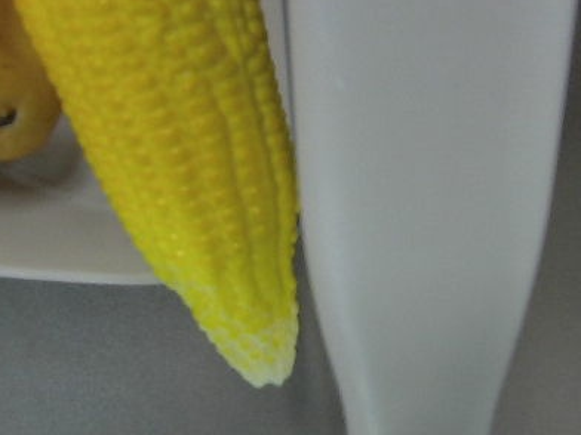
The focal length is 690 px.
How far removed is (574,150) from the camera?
16.2 cm

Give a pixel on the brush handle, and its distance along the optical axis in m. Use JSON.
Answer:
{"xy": [433, 175], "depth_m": 0.094}

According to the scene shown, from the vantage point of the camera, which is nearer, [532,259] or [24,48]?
[532,259]

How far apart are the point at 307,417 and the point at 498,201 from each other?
5.50 inches

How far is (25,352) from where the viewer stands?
25.2 centimetres

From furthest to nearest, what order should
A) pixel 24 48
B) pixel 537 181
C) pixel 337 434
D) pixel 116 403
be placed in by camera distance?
pixel 116 403
pixel 337 434
pixel 24 48
pixel 537 181

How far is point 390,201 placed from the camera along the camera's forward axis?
0.317 feet

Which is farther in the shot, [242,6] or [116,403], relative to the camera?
[116,403]

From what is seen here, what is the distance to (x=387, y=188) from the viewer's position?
9.6cm

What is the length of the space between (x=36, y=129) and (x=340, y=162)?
10.2 centimetres

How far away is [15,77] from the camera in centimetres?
16.2

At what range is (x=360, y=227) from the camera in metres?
0.10

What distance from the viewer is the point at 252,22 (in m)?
0.12

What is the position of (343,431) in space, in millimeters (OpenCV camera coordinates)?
(17, 67, 213)

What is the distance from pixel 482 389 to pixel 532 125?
41 millimetres

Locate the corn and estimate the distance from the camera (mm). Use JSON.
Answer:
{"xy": [153, 116], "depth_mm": 124}

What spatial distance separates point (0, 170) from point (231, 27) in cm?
10.9

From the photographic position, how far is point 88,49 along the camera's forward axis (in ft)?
0.40

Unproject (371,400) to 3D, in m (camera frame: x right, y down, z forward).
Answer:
(0.013, 0.029, 0.106)
